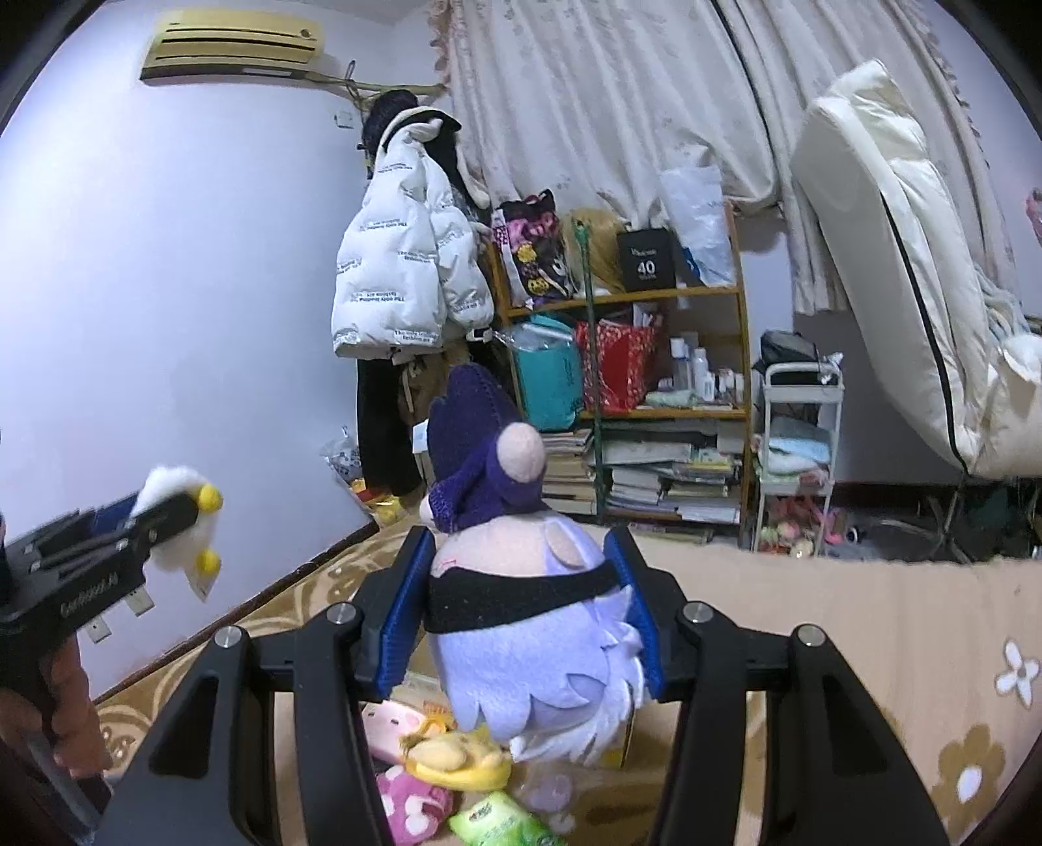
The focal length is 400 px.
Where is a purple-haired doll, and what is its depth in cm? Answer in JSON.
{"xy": [533, 644], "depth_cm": 7.7}
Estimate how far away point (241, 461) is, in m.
1.026
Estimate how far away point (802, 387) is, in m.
0.690
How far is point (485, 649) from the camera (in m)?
0.079
